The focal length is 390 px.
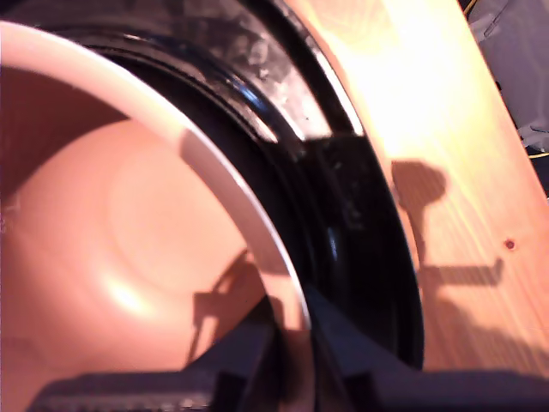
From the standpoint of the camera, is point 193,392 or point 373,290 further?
point 373,290

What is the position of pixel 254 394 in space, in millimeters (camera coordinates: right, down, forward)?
(-5, 39, 81)

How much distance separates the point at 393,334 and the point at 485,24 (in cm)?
69.9

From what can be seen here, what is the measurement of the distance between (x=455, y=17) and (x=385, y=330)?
0.227m

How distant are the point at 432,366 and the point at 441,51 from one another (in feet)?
0.761

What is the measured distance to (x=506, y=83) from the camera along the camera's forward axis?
70.1 cm

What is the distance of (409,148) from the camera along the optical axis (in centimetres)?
28.0

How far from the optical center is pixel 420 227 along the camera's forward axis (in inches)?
11.29

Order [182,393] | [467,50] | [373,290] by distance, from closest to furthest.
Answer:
[182,393]
[373,290]
[467,50]

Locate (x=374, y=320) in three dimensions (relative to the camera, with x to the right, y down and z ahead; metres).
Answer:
(0.034, 0.040, 0.135)

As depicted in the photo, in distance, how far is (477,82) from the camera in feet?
0.872

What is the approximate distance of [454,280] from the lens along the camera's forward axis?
28.8 cm

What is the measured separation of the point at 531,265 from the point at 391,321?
202mm

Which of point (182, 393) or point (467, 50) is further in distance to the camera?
point (467, 50)

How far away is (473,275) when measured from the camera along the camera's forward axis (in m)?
0.285

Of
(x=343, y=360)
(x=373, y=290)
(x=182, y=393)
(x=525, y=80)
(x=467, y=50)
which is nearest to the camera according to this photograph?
(x=182, y=393)

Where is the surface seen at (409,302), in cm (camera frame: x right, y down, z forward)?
(4.4, 3.3, 13.1)

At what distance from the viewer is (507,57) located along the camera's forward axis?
656mm

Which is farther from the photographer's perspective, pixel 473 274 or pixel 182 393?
pixel 473 274

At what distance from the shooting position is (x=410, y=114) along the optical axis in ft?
0.906

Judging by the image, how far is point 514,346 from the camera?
0.939ft

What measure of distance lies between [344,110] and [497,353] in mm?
257

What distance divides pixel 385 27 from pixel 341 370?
0.839 feet
